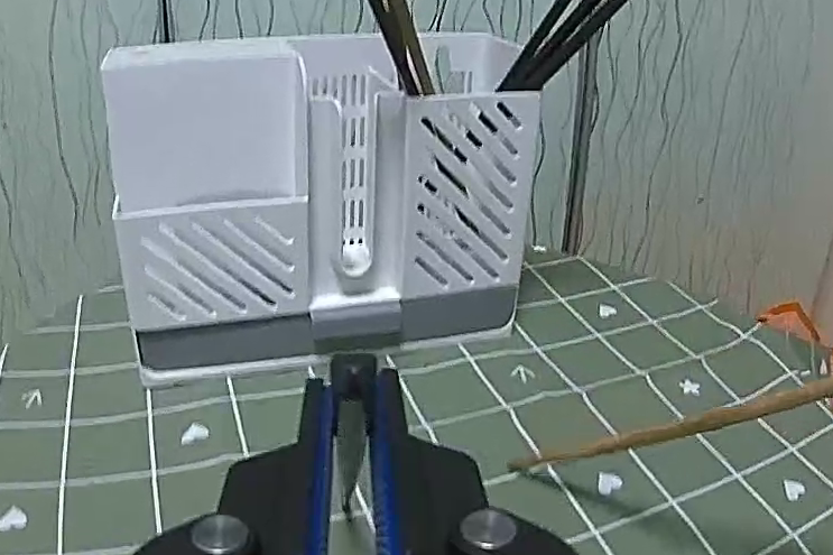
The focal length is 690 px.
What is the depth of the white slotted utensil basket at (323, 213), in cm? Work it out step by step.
Actual size ≈ 23.6 cm
Opposite edges: (115, 217), (532, 182)
Size in the image = sqrt((532 - 115)^2 + (217 - 182)^2) = 418 px
Depth = focal length * actual size / size in the image = 690 * 23.6 / 418 = 39.0 cm
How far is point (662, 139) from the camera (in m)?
0.74
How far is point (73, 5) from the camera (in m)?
0.67
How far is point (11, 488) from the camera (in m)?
0.31
